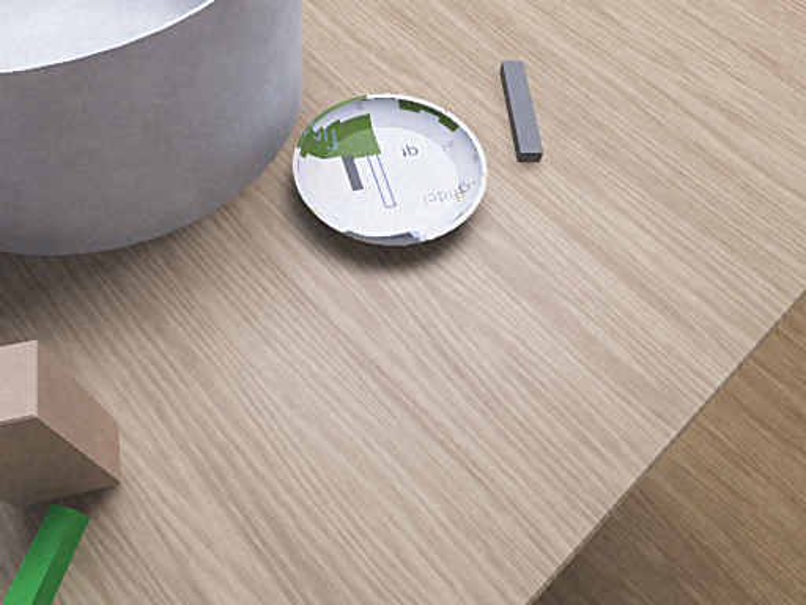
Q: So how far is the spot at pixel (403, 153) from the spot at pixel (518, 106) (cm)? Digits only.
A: 7.4
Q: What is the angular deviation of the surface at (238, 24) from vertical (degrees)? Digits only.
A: 2
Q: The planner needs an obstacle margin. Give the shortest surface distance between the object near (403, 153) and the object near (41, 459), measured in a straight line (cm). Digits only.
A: 12.5
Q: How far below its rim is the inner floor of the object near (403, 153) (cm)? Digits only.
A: 1.2
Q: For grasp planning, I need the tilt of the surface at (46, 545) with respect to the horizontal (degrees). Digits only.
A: 1
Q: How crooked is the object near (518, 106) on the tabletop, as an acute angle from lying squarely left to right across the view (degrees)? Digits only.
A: 86
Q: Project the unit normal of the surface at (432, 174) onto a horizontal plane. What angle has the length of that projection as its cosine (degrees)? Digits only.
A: 90
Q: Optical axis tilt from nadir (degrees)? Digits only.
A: 29
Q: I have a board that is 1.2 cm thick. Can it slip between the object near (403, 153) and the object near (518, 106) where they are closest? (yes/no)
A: Yes
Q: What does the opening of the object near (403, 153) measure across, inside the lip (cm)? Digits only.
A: 9.3
